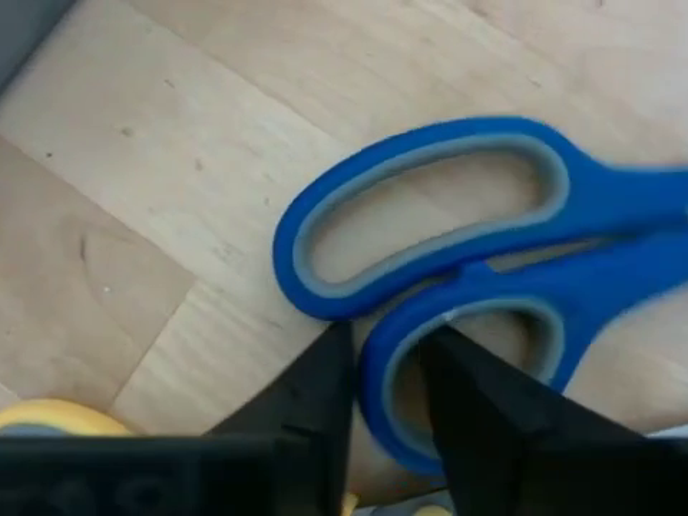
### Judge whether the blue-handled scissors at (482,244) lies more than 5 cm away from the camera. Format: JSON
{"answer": true}

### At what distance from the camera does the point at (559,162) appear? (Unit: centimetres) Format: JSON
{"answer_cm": 10.0}

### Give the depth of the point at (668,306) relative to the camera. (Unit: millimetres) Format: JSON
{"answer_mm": 113}

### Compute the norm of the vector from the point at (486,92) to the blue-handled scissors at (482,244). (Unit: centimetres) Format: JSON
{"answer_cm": 4.4}

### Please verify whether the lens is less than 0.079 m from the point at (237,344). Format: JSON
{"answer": false}

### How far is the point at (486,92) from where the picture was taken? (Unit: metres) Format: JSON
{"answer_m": 0.118}

